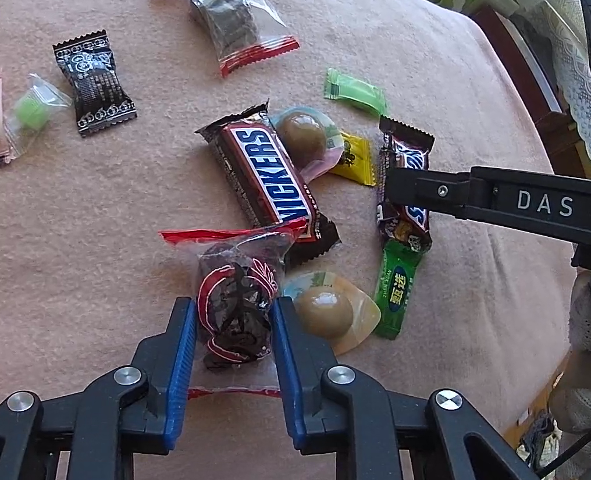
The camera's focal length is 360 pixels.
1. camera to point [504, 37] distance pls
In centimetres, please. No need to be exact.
66
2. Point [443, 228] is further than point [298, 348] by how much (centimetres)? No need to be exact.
12
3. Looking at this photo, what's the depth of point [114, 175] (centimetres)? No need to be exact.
13
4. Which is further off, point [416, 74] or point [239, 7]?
point [416, 74]
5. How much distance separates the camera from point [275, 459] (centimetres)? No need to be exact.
14
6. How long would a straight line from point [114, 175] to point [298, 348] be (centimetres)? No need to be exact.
10
